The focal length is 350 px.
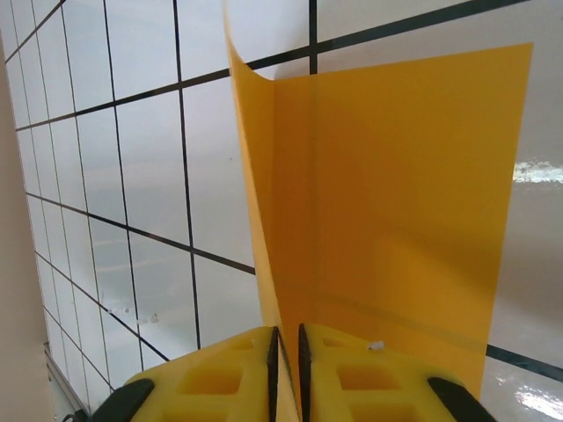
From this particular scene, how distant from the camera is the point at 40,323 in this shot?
0.645 meters

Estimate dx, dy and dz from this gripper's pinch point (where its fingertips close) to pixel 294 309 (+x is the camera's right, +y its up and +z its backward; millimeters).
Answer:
(4, -10, -70)

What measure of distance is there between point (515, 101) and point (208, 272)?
17.4 cm

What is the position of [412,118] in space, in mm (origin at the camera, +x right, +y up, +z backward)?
(42, 31, -112)

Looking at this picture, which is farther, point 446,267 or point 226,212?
point 226,212

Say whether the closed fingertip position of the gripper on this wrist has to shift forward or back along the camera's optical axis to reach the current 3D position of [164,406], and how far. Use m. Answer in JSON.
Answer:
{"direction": "back", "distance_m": 0.037}

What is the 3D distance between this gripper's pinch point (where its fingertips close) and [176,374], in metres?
0.035

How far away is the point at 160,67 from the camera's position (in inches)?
8.46

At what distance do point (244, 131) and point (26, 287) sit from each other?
67.9 cm

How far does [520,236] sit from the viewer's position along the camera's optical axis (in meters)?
0.096

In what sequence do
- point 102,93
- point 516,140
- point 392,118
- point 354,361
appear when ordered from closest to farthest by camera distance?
point 354,361
point 516,140
point 392,118
point 102,93

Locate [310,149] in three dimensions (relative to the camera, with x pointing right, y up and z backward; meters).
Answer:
(0.012, 0.027, -0.142)

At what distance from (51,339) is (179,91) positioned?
1.989 feet

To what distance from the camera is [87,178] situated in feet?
1.124

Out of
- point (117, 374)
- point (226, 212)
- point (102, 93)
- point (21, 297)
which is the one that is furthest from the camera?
point (21, 297)

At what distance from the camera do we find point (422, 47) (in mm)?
106

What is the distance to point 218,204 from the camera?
0.193 meters

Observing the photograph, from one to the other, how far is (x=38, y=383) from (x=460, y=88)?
2.787ft

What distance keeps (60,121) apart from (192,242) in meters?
0.272

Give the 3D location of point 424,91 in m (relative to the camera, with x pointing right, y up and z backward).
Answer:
(0.045, 0.038, -0.108)

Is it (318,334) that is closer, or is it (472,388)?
(318,334)

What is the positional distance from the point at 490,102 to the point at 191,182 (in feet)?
0.527

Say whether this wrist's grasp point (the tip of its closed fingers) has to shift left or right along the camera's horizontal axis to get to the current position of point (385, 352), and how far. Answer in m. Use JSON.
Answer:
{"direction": "right", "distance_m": 0.020}

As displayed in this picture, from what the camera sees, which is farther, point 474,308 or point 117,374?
point 117,374

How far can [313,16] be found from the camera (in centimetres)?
13.2

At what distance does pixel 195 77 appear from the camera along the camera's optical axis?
0.627 ft

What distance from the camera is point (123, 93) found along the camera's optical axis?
0.257 metres
